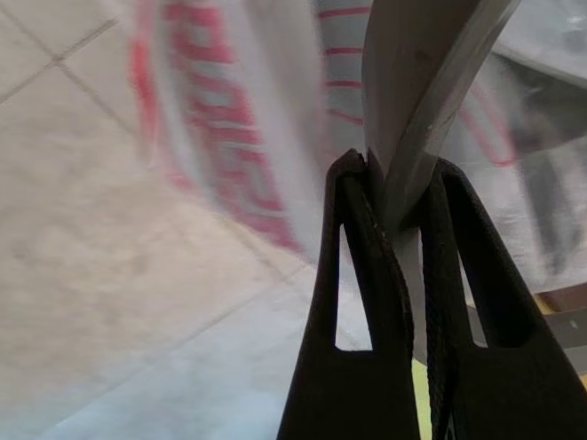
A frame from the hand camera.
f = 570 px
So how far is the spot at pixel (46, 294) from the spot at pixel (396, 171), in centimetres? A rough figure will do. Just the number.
49
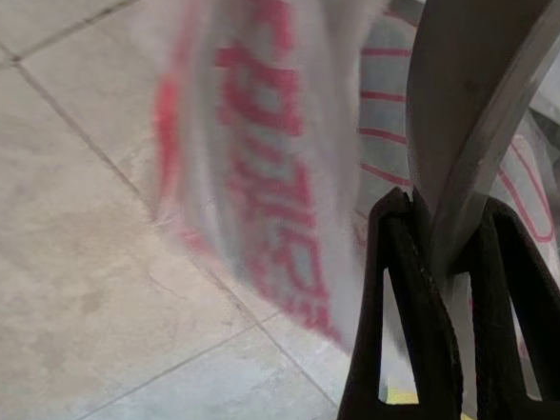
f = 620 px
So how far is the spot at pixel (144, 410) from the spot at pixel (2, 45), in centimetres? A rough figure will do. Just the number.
36
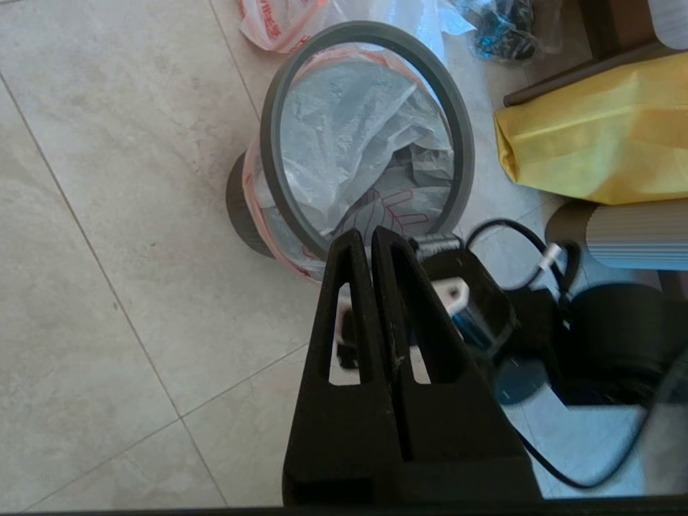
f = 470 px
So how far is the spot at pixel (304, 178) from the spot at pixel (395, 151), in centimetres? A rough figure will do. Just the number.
14
